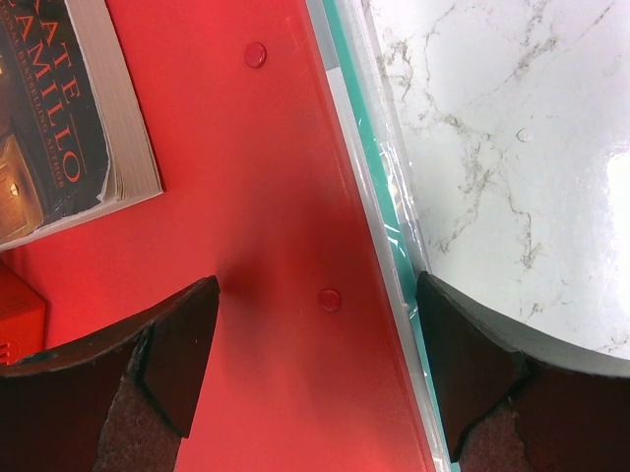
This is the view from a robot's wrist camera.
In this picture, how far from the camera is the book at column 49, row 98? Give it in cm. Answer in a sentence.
The camera depth at the book at column 49, row 98 is 15.2 cm.
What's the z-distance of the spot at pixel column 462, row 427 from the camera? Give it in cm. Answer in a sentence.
The distance from the camera to the spot at pixel column 462, row 427 is 10.3 cm.
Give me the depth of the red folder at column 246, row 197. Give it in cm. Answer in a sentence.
Along the camera's viewing axis, the red folder at column 246, row 197 is 14.9 cm out.
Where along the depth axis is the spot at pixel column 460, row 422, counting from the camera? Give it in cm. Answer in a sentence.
Relative to the camera, the spot at pixel column 460, row 422 sits at a depth of 10.5 cm.
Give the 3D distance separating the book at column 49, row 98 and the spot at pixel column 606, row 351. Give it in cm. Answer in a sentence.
Measured point to point, the book at column 49, row 98 and the spot at pixel column 606, row 351 are 23.9 cm apart.
